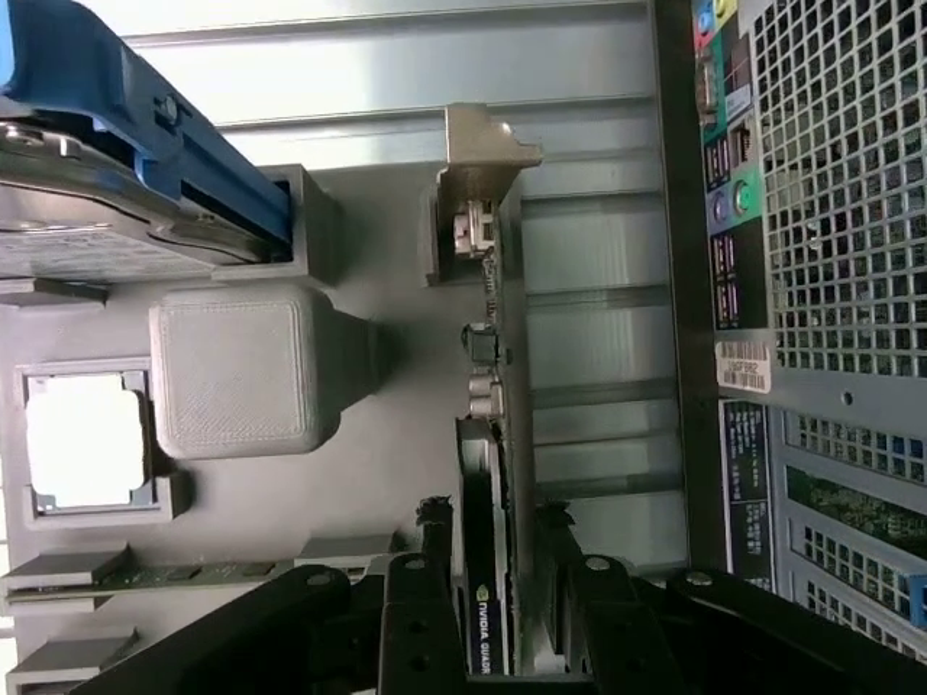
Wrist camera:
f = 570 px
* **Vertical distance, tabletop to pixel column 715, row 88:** 0.032 metres.
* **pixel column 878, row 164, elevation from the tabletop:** 0.103 metres.
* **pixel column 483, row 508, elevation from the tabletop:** 0.079 metres.
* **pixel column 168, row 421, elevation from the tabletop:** 0.142 metres.
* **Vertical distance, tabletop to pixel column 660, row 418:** 0.000 metres.
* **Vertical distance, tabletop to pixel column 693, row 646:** 0.141 metres.
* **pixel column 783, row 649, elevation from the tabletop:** 0.155 metres.
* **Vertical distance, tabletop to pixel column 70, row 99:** 0.155 metres.
